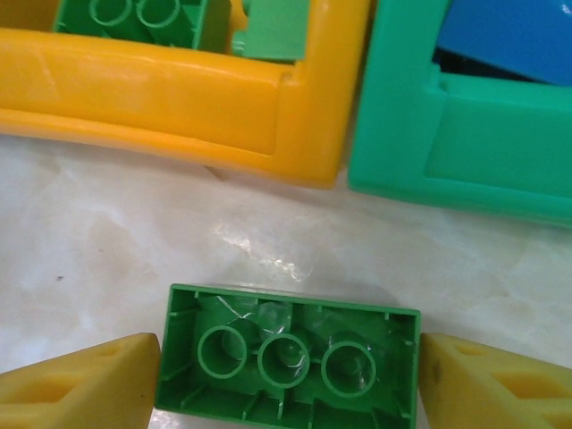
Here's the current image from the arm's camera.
From the camera's view, the orange-yellow bin at pixel (179, 107) is located, with respect to the hand, on the left.
compared to the orange-yellow bin at pixel (179, 107), the green lego at pixel (286, 353) is more to the right in this shot.
The orange-yellow bin at pixel (179, 107) is the target; the vertical direction the green lego at pixel (286, 353) needs to travel in the image is up.
